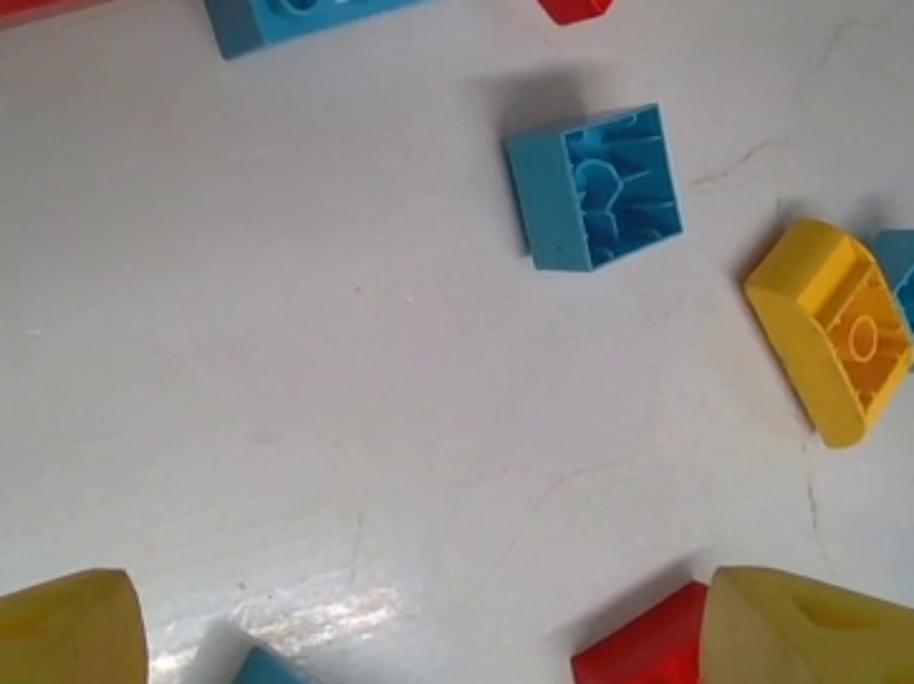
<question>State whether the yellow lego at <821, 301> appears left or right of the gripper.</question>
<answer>right</answer>
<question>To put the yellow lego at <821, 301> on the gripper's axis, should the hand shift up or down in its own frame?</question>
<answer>down</answer>
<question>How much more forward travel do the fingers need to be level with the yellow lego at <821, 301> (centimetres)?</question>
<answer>17 cm</answer>
